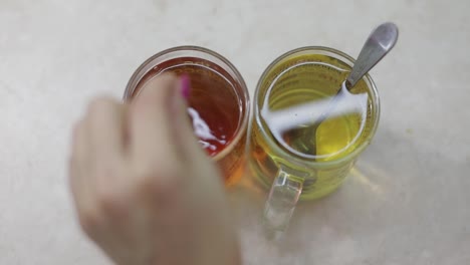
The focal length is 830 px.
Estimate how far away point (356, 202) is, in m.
0.543
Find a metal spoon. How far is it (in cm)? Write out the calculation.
Position in the image: (355, 75)
Edges: (277, 140), (398, 31)
Apparent span = sqrt((398 - 277)**2 + (140 - 31)**2) = 163 px
Actual span ~ 9.6 cm
Depth = focal length * actual span / apparent span = 830 * 9.6 / 163 = 48.9 cm
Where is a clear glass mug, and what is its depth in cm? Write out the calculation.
Position in the image: (307, 142)
Edges: (273, 230), (333, 49)
Apparent span = sqrt((333 - 273)**2 + (230 - 49)**2) = 191 px
Actual span ~ 11.8 cm
Depth = focal length * actual span / apparent span = 830 * 11.8 / 191 = 51.3 cm
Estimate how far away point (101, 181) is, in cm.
39.2
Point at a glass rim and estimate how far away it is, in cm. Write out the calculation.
Position in the image: (342, 59)
Edges: (259, 79), (375, 131)
Apparent span = sqrt((375 - 259)**2 + (131 - 79)**2) = 127 px
Actual span ~ 7.7 cm
Depth = focal length * actual span / apparent span = 830 * 7.7 / 127 = 50.3 cm
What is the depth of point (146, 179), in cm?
38.5
